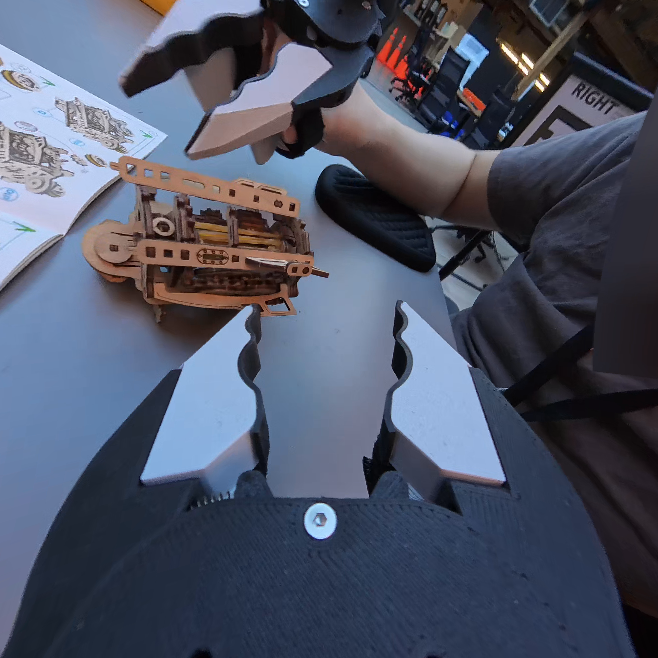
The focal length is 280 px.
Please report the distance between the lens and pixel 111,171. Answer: 19.2 cm
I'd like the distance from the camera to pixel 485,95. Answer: 451.0 cm
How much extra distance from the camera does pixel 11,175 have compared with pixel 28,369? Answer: 3.5 cm
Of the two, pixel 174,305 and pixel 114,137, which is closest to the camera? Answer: pixel 174,305
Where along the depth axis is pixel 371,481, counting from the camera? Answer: 17.2 cm
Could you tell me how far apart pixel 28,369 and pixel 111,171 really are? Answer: 14.8 cm
